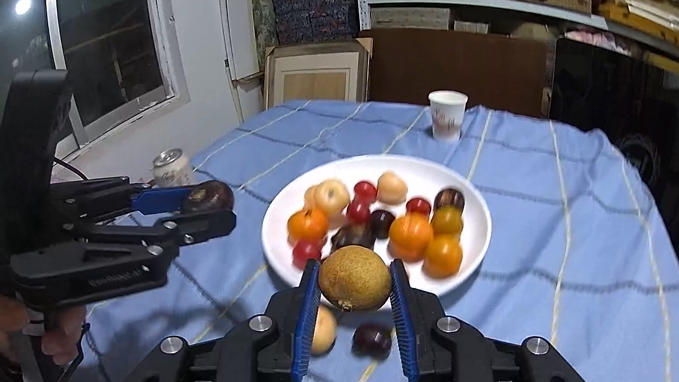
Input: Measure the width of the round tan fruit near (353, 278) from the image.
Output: 2.7 cm
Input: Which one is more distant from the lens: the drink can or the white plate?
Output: the drink can
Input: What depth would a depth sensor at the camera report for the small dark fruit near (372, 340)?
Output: 22.2 cm
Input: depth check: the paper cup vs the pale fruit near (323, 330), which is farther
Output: the paper cup
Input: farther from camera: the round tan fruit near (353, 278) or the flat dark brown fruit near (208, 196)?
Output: the flat dark brown fruit
